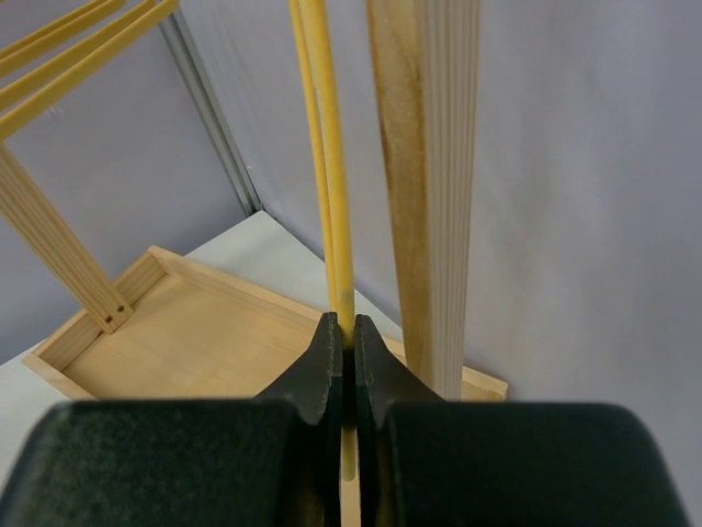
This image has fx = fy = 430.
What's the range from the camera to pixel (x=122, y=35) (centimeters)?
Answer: About 38 cm from the camera.
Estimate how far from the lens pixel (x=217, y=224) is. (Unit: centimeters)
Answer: It's about 81 cm away.
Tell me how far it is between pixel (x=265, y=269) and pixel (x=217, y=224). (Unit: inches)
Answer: roughly 7 in
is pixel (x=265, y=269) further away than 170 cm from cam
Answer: No.
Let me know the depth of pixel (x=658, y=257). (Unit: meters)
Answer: 0.23 m or so.
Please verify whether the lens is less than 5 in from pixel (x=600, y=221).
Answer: No.
